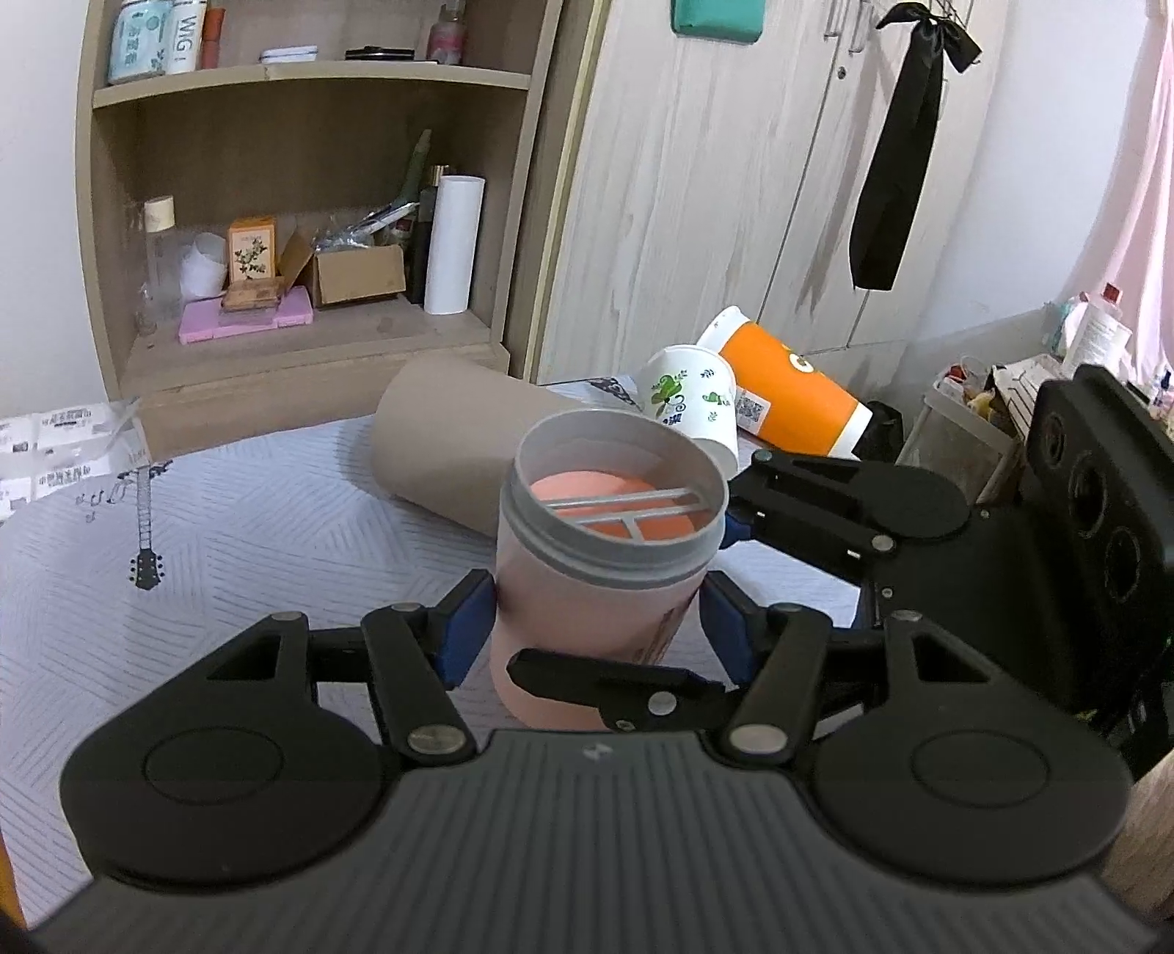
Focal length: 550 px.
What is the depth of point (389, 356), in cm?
57.6
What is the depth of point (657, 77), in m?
0.490
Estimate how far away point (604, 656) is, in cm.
13.6
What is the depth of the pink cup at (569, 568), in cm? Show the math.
Real size ≈ 5.1 cm
Edge pixels: (495, 563), (702, 578)
Size in the image = sqrt((702 - 495)^2 + (578 - 563)^2) = 208 px
Distance = focal length * real size / size in the image = 550 * 5.1 / 208 = 13.5 cm
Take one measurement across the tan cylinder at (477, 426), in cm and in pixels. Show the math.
Real size ≈ 7.3 cm
Edge pixels: (440, 517), (500, 371)
Size in the image = sqrt((500 - 440)^2 + (517 - 371)^2) = 158 px
